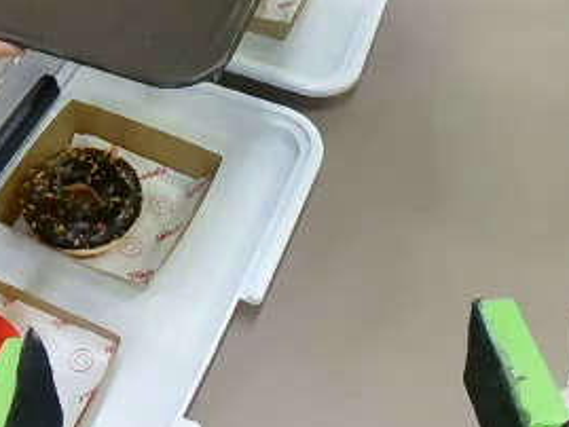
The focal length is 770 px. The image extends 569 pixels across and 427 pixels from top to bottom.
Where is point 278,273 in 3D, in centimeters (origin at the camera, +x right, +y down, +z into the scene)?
(-0.4, 4.6, 58.9)

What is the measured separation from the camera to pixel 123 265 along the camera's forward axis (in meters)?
0.567

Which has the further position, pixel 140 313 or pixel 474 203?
pixel 474 203

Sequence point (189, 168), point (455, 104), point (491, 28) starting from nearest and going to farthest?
1. point (189, 168)
2. point (455, 104)
3. point (491, 28)

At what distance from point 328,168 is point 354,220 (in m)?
0.054

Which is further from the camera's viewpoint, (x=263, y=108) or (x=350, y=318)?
(x=263, y=108)

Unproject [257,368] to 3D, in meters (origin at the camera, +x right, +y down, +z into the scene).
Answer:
(-0.018, 0.112, 0.545)

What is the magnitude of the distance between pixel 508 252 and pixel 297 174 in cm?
18.8

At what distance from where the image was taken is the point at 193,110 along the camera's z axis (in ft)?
2.119

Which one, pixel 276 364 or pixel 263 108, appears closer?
pixel 276 364

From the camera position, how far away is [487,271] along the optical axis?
1.999 feet

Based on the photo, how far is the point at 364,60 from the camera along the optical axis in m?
0.690

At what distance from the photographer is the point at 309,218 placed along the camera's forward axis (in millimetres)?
618

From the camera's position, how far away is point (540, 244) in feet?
2.068

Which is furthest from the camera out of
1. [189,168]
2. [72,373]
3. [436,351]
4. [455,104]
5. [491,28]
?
[491,28]

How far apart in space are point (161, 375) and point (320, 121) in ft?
0.897

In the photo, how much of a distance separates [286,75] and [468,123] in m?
0.176

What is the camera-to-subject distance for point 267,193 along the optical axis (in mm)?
618

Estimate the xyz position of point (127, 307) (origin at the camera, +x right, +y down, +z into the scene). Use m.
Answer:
(-0.112, 0.070, 0.549)

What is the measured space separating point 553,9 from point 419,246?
0.366m

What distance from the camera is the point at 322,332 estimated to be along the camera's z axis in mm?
565

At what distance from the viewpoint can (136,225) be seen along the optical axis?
58.7 centimetres

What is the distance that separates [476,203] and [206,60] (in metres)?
0.308
